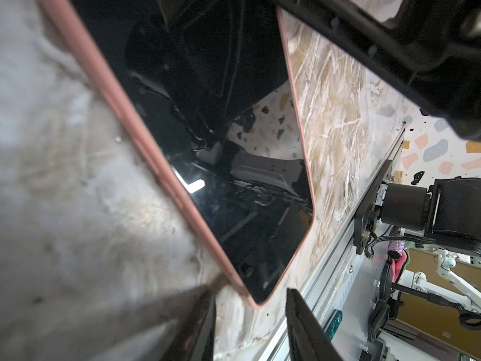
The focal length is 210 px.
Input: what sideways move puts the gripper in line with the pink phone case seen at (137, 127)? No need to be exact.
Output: 1 inch to the left, more or less.
